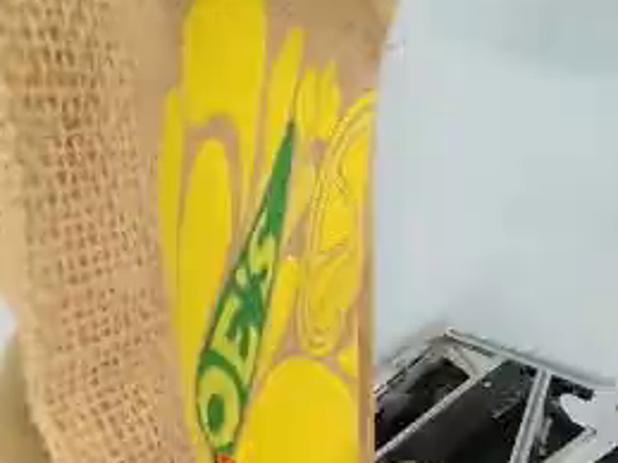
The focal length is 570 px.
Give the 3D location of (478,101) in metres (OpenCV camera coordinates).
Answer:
(0.282, -0.208, 1.129)

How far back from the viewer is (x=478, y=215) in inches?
44.39

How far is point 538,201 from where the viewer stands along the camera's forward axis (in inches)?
45.12

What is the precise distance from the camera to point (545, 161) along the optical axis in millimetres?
1149

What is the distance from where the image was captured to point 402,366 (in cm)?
102.2

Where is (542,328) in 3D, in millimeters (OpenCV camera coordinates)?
(437, 188, 1144)

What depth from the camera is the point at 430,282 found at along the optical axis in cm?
111.1

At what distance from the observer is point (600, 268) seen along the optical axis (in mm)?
1163

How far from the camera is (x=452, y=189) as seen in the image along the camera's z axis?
3.674 ft

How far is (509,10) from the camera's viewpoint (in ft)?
3.739

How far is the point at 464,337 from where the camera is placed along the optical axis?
3.131 feet

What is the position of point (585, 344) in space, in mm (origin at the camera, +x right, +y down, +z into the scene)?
(522, 222, 1158)
